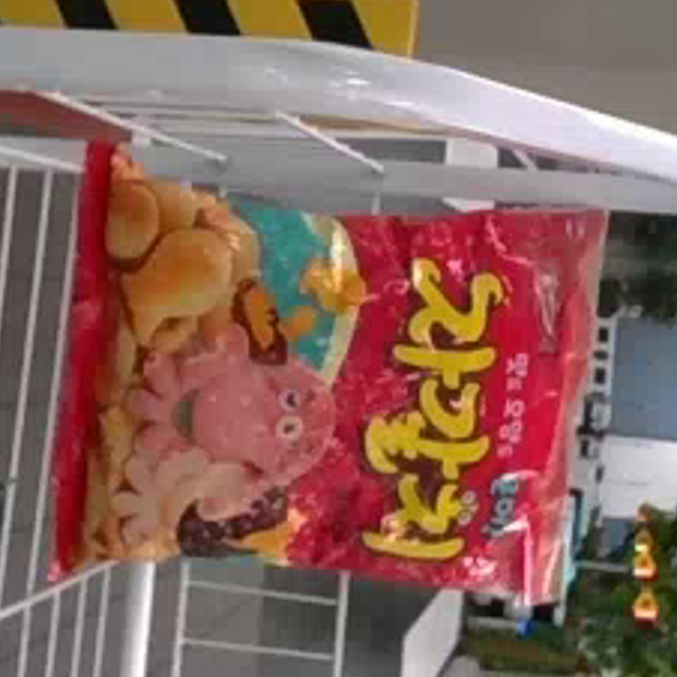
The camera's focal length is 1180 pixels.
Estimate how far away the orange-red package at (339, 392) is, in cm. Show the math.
Actual span ≈ 21.1 cm
Edge pixels: (71, 359), (570, 421)
Span in the image = √((570 − 71)² + (421 − 359)²) = 503 px
Distance = focal length × actual span ÷ span in the image = 1180 × 21.1 ÷ 503 = 49.5 cm
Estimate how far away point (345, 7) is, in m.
1.628
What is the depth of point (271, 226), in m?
0.464
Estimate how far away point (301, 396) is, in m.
0.462
